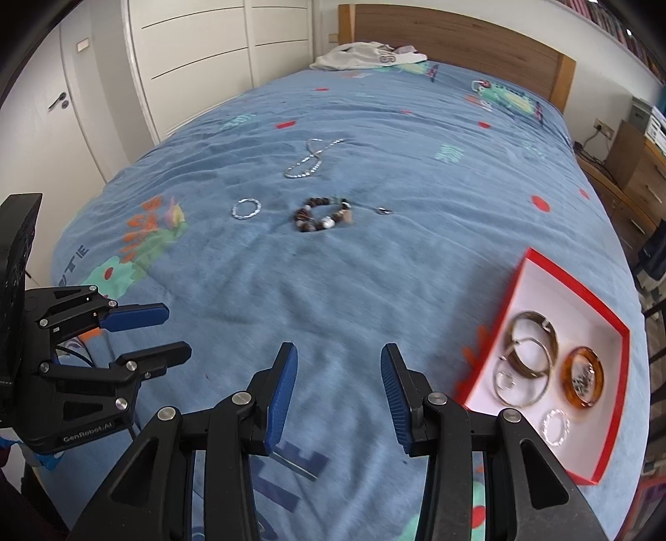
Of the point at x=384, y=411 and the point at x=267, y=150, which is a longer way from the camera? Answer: The point at x=267, y=150, it's more distant.
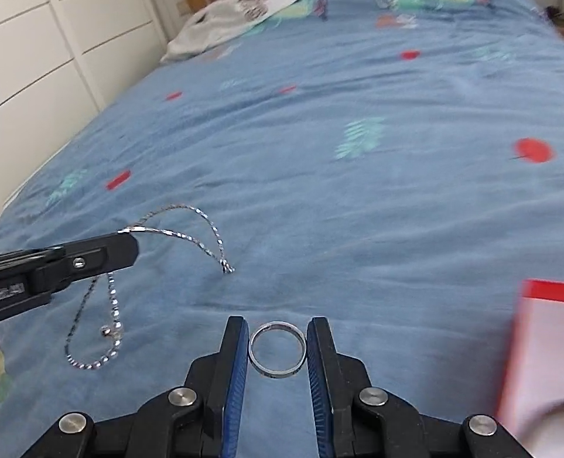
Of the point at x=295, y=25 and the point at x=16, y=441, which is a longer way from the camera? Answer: The point at x=295, y=25, it's more distant.
